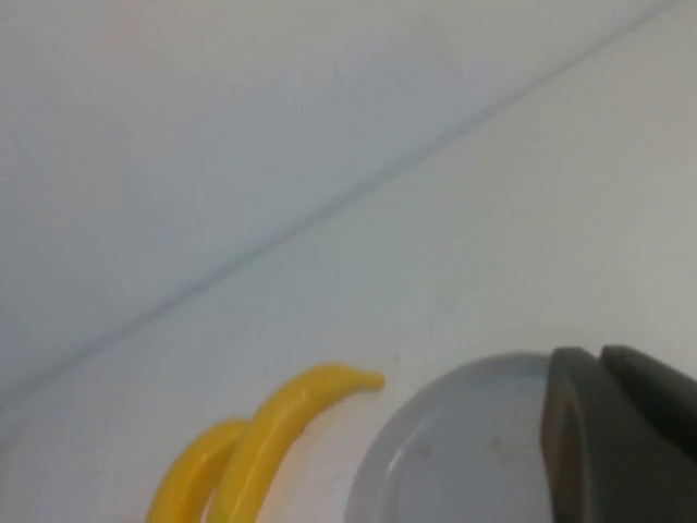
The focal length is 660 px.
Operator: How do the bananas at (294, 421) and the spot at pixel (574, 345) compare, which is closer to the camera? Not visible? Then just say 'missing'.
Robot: the spot at pixel (574, 345)
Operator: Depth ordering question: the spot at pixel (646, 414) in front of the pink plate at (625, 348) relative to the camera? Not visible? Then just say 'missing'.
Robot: missing
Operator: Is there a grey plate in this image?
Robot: yep
